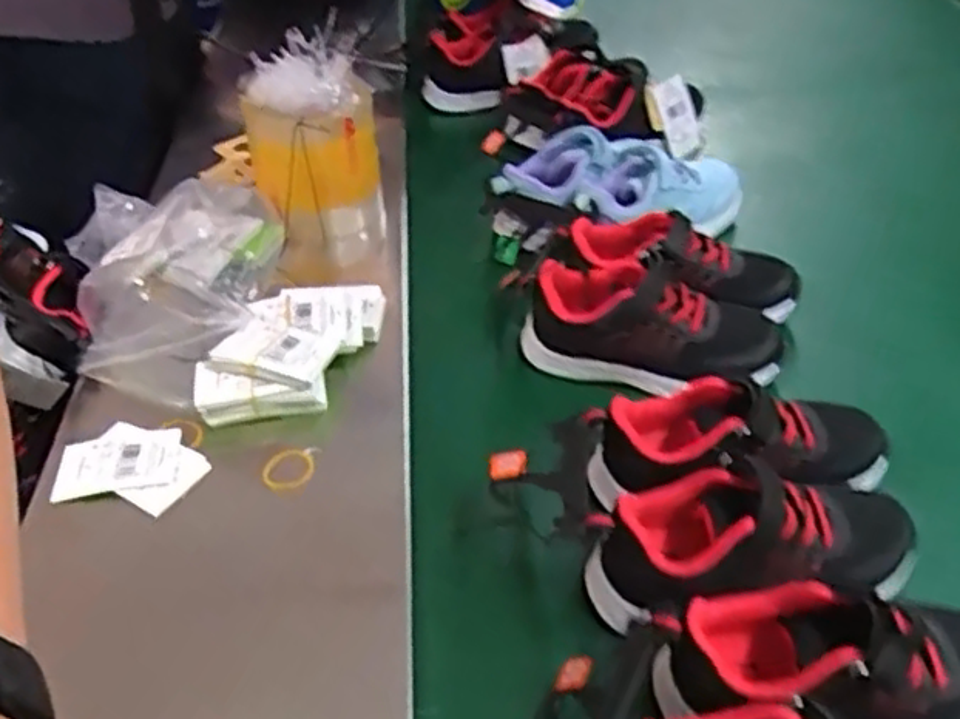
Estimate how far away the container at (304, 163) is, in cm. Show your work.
Opposite edges: (317, 33), (342, 267)
Physical size across the view ≈ 20.6 cm
Size in pixels = √((342 − 317)² + (267 − 33)²) = 235 px
Focal length ≈ 910 px
Depth = focal length × physical size / size in pixels = 910 × 20.6 / 235 = 79.8 cm
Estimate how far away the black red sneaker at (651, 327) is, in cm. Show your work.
Opposite edges: (529, 307), (783, 353)
Physical size across the view ≈ 19.4 cm
Size in pixels = √((783 − 529)² + (353 − 307)²) = 258 px
Depth = focal length × physical size / size in pixels = 910 × 19.4 / 258 = 68.4 cm
